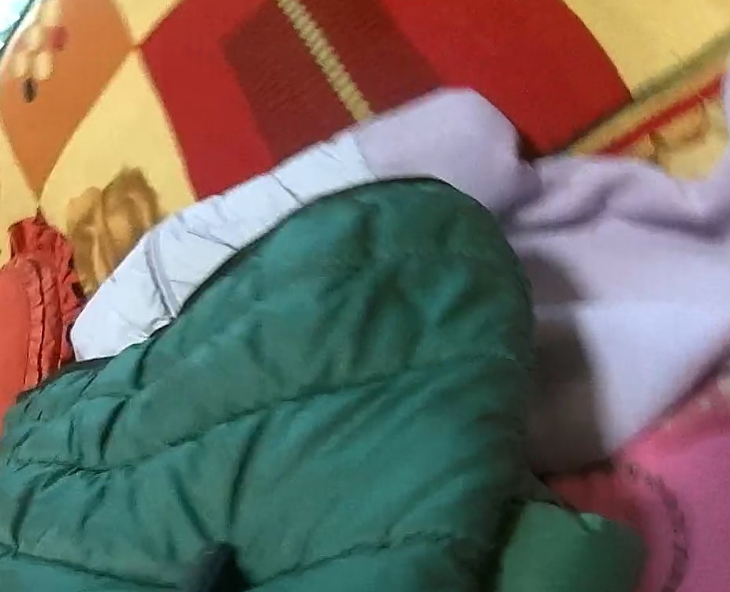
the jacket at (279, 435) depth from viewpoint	0.11 m
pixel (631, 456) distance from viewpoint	0.13 m
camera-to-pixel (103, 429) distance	0.16 m
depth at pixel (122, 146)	0.39 m
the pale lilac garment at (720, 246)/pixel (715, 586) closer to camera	pixel (715, 586)
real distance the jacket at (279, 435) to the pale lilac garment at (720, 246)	0.20 m
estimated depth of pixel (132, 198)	0.39 m
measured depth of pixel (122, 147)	0.39 m
